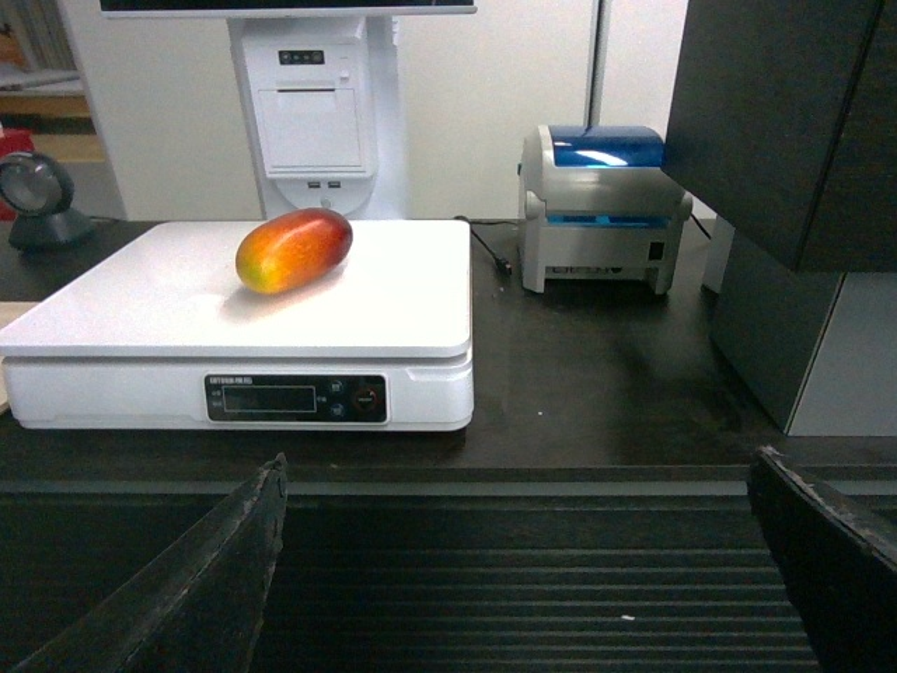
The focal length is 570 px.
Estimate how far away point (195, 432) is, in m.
0.447
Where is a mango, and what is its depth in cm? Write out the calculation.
Position in the image: (297, 246)
Opposite edges: (237, 269), (351, 230)
Size in pixels = sqrt((351 - 237)**2 + (269 - 230)**2) = 120 px
Actual size ~ 10.0 cm
Depth = focal length * actual size / size in pixels = 570 * 10.0 / 120 = 47.5 cm
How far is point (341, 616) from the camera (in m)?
0.491
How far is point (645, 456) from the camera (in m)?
0.425
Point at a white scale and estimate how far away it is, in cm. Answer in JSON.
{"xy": [272, 361], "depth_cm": 40.0}
